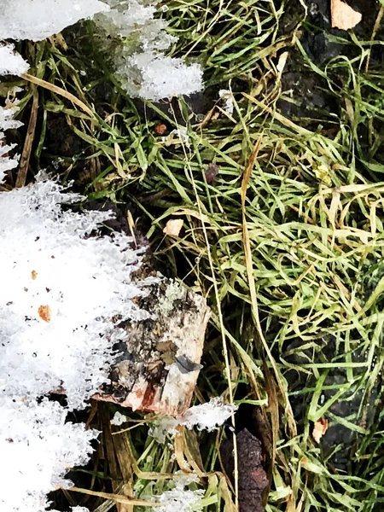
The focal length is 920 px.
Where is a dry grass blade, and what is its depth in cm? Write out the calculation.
Position in the image: (28, 141)
Edge pixels: (19, 187), (35, 85)
Size in the image = sqrt((35 - 19)^2 + (187 - 85)^2) = 103 px
True size: about 6.3 cm
Depth = focal length * true size / size in the image = 920 * 6.3 / 103 = 56.3 cm
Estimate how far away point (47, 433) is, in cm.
53.8
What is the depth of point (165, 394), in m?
0.537
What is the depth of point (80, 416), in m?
0.567
